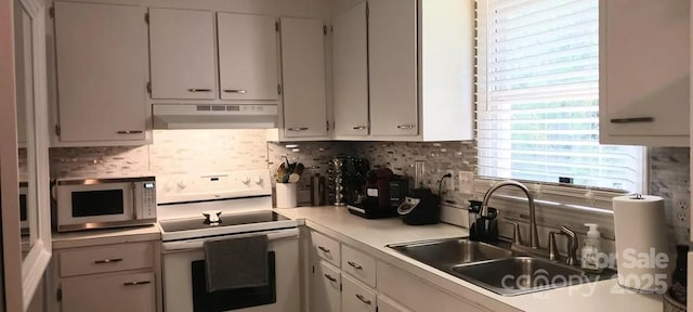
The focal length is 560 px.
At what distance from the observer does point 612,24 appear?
1.62 m

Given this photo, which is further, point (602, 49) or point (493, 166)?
point (493, 166)

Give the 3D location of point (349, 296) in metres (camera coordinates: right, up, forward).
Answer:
(0.01, -0.67, 2.66)

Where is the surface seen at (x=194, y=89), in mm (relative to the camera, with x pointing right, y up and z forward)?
(-871, 381, 3184)

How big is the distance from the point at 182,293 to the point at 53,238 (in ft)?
2.25

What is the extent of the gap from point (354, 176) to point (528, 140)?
1438 mm

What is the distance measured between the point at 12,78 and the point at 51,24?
6.02ft

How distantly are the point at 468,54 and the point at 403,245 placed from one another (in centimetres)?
99

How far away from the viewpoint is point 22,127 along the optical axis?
161 cm

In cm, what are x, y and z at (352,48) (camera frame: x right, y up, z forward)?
(3, 62, 322)

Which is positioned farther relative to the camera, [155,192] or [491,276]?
[155,192]

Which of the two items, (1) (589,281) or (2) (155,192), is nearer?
(1) (589,281)

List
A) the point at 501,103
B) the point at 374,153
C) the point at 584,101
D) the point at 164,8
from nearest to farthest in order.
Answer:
the point at 584,101 < the point at 501,103 < the point at 164,8 < the point at 374,153

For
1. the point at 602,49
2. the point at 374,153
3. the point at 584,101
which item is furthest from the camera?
the point at 374,153

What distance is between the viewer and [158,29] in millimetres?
3098

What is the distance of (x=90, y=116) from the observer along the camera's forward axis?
297cm

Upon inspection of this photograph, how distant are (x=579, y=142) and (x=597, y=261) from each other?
469mm

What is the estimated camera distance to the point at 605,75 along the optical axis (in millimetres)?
1652

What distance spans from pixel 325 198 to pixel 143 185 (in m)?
1.23

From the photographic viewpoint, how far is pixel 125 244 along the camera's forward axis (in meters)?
2.83

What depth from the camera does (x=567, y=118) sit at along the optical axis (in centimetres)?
221

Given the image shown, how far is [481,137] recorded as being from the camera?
271cm

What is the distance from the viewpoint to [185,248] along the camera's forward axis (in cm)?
286
